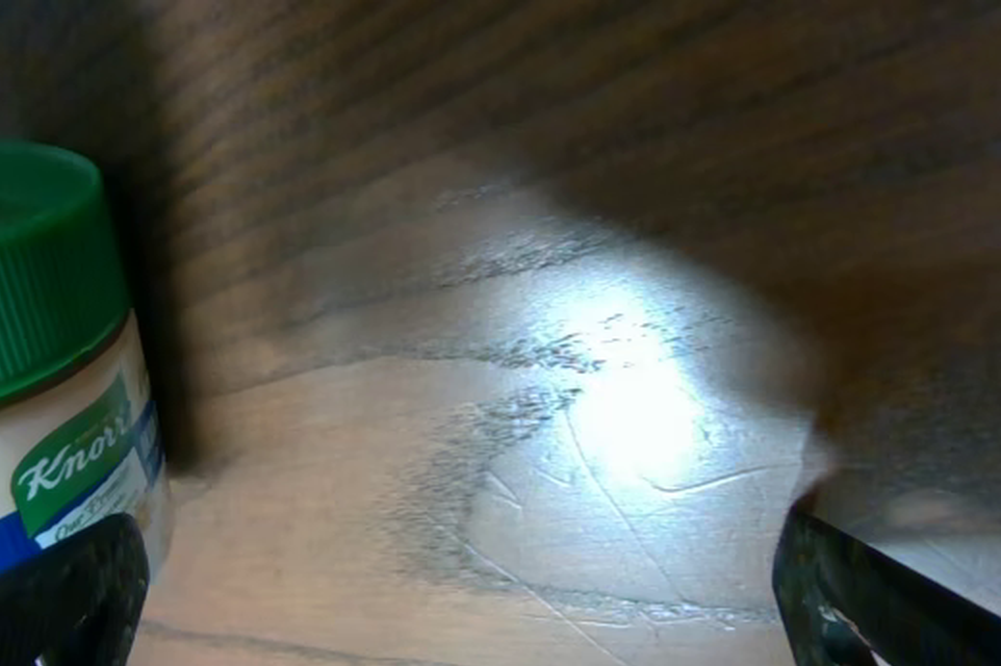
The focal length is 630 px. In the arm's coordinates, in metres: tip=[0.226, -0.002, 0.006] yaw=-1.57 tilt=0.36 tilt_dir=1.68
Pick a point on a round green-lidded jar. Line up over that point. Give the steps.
Round green-lidded jar: pixel (2, 449)
Going straight down, the gripper lands at: (493, 487)
Offset right in the image ≈ -0.057 m
Offset up in the image ≈ 0.022 m
Image right, in the arm's axes = (cos(yaw), sin(yaw)) = (cos(-1.57), sin(-1.57)) = (0.001, -1.000)
Image up, in the arm's axes = (-sin(yaw), cos(yaw)) = (1.000, 0.001)
Move = offset right * image right + offset up * image up = -0.057 * (0.001, -1.000) + 0.022 * (1.000, 0.001) = (0.022, 0.057) m
Goal = tip + move = (0.226, -0.002) + (0.022, 0.057) = (0.248, 0.055) m
Distance to move = sqrt(0.022^2 + 0.057^2) = 0.061 m
Lined up before the move (within 0.02 m)? 0.061 >= 0.02, so no
